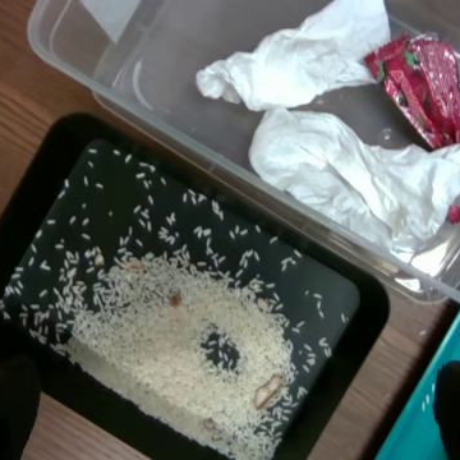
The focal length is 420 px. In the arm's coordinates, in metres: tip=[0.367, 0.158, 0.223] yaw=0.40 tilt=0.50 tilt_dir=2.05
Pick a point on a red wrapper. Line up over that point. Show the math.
Red wrapper: pixel (414, 69)
Going straight down, the gripper lands at: (251, 287)
Offset right in the picture ≈ 0.110 m
Offset up in the picture ≈ 0.153 m
Picture right, in the arm's axes = (cos(yaw), sin(yaw)) = (cos(0.40), sin(0.40)) = (0.921, 0.389)
Picture up, in the arm's axes = (-sin(yaw), cos(yaw)) = (-0.389, 0.921)
Move = offset right × picture right + offset up × picture up = 0.110 × (0.921, 0.389) + 0.153 × (-0.389, 0.921) = (0.042, 0.184) m
Target = tip + move = (0.367, 0.158) + (0.042, 0.184) = (0.409, 0.342) m
Distance to move = √(0.042² + 0.184²) = 0.189 m
Lined up already (within 0.02 m)? 0.189 ≥ 0.02, so no
